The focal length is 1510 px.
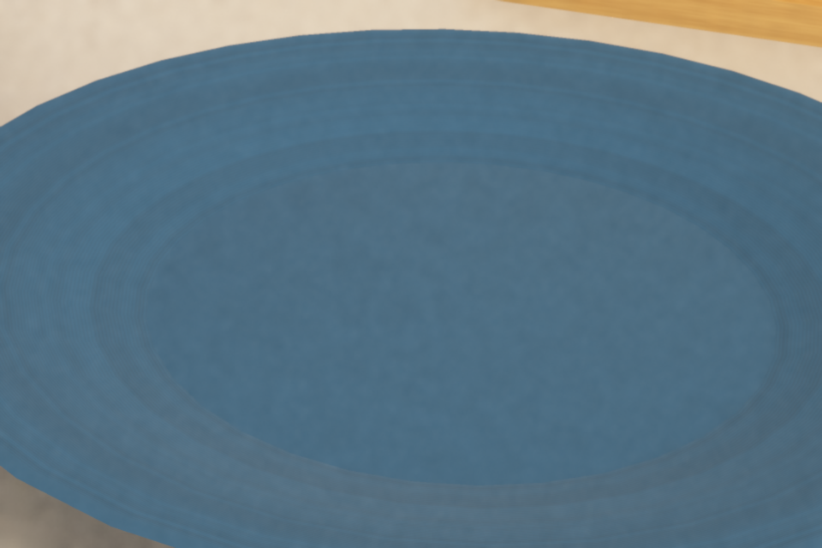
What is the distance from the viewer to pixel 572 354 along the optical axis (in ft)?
1.041

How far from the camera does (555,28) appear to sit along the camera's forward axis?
0.499 metres

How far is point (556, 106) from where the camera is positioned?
0.411 meters

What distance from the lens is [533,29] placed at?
1.635 ft

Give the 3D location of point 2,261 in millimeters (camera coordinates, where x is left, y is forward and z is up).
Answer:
(87, 324, 3)

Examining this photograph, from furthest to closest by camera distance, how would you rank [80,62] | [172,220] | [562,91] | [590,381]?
[80,62] → [562,91] → [172,220] → [590,381]

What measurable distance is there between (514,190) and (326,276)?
65mm

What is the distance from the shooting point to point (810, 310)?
1.086ft

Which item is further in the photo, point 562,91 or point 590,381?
point 562,91

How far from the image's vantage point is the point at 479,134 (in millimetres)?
405

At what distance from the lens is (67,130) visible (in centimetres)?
37.4

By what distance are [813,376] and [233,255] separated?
13.3 cm

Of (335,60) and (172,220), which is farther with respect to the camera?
(335,60)

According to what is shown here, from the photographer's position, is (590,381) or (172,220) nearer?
(590,381)

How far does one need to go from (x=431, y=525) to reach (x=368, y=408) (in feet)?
0.154

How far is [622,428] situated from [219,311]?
0.303 feet

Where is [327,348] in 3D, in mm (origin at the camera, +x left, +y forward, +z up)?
(17, 317, -16)

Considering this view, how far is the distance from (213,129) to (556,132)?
0.091 meters

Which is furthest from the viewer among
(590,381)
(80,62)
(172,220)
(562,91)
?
(80,62)

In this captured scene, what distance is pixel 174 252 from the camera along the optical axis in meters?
0.352

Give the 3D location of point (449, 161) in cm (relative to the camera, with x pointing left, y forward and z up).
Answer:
(-1.0, 39.8, 3.0)

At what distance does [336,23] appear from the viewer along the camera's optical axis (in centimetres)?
49.8

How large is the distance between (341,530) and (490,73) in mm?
201
